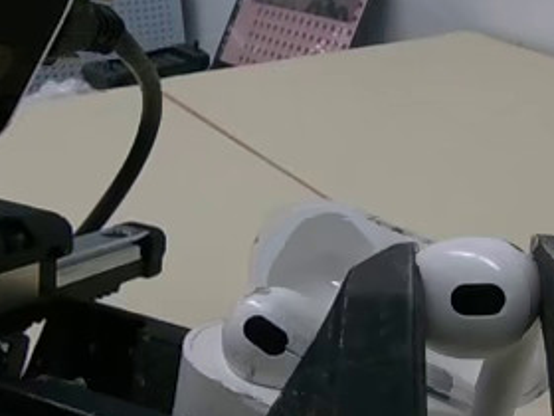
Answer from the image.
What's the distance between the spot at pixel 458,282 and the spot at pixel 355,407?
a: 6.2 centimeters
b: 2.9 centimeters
b
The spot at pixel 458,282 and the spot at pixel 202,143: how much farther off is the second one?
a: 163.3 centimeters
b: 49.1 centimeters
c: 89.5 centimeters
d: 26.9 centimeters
b
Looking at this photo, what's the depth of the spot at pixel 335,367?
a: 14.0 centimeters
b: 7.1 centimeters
b
